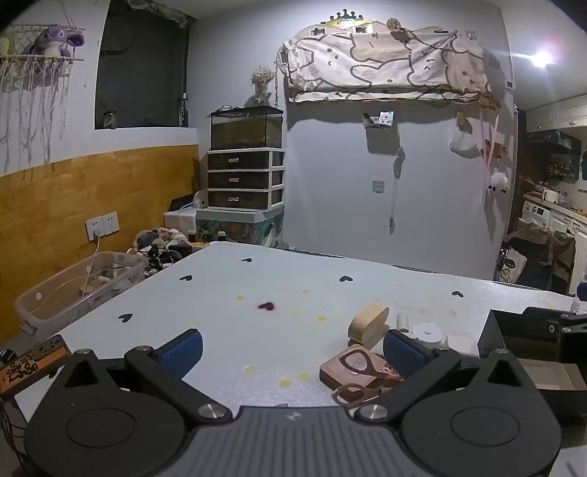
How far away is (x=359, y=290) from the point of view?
1.770ft

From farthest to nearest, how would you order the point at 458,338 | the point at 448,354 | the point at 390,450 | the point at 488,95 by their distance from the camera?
1. the point at 488,95
2. the point at 458,338
3. the point at 448,354
4. the point at 390,450

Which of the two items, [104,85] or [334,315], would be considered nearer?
[334,315]

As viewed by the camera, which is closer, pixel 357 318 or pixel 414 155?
pixel 357 318

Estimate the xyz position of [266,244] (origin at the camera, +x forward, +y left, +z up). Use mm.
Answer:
(1246, 118, 109)

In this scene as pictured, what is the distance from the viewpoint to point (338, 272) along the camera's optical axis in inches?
24.31

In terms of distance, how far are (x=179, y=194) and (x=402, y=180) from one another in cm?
111.6

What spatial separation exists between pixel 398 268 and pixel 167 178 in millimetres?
1165

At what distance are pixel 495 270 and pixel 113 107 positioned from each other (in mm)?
1940

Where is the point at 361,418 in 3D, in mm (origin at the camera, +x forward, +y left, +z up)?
(59, -17, -37)

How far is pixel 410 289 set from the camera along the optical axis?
21.28 inches

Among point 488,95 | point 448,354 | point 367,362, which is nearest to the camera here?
point 448,354

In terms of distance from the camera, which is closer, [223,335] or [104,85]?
[223,335]

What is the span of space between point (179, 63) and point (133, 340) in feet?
5.137

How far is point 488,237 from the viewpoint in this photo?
1044 millimetres

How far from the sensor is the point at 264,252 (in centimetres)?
72.7

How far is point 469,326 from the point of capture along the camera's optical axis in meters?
0.413

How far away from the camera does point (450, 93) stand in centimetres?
84.6

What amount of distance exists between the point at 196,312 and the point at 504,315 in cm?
51.6

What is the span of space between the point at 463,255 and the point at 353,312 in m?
0.972

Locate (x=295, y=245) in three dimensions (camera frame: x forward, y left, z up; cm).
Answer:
(143.2, -1.9, 12.1)

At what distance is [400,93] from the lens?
934 mm

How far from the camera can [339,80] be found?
3.269ft
